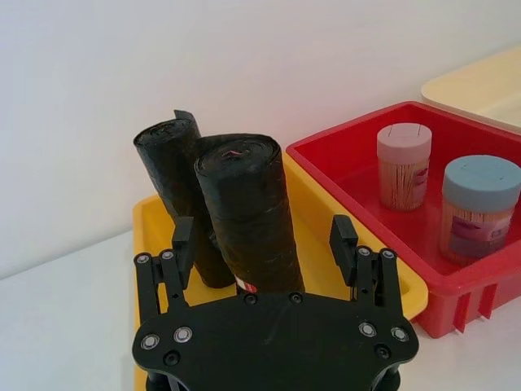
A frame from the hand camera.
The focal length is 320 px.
the pink-capped jar at (404, 163) real width:
1.7 inches.
shallower of the pink-capped jar at (404, 163) and the blue-capped jar at (480, 208):
The blue-capped jar.
distance camera to the garbage bag:
6.2 inches.
physical length of the pink-capped jar at (404, 163):
3.4 inches.
